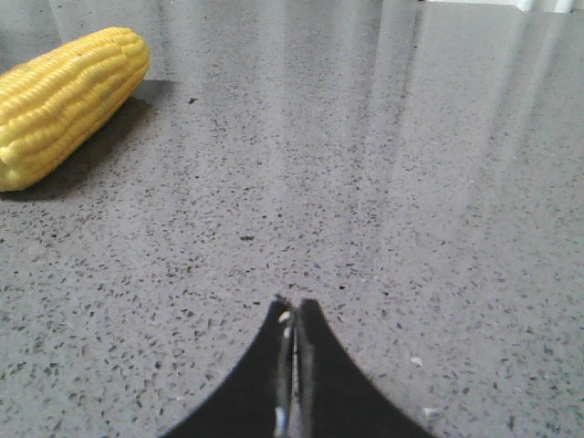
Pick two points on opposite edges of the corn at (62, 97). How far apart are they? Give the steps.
Actual size: about 5.1 cm
Edge pixels: (42, 55), (85, 142)
Size in pixels = sqrt((85 - 42)^2 + (142 - 55)^2) = 97 px
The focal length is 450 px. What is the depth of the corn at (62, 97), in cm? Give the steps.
Depth = focal length * actual size / size in pixels = 450 * 5.1 / 97 = 23.7 cm
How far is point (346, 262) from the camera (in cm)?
19.3
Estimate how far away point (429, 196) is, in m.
0.236
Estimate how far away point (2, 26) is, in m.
0.438
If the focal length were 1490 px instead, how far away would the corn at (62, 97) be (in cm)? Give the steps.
Depth = focal length * actual size / size in pixels = 1490 * 5.1 / 97 = 78.3 cm
